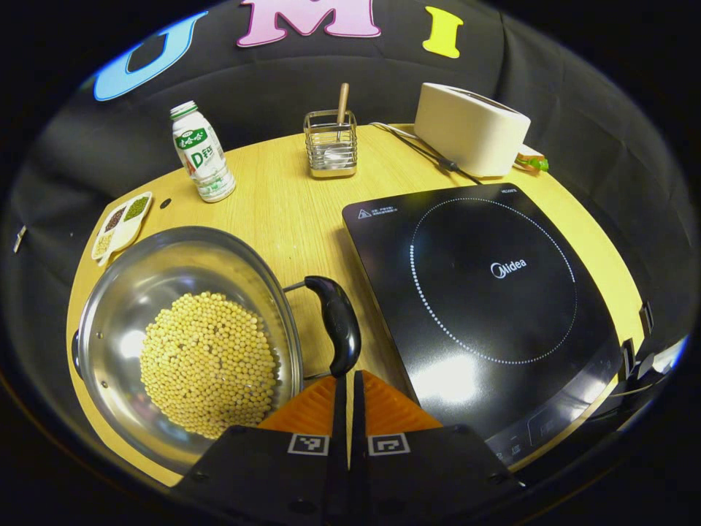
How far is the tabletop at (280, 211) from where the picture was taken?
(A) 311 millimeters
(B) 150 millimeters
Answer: A
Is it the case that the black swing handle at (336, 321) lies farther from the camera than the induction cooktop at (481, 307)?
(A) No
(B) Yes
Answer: A
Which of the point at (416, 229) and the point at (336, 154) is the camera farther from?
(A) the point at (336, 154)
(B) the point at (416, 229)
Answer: A
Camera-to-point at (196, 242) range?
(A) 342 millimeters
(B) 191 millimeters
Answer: B
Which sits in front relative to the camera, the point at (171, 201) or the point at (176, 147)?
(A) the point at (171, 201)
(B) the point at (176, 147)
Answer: B
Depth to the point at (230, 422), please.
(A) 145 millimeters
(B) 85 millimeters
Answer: A
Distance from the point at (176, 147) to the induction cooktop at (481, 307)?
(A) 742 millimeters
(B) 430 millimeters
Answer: B
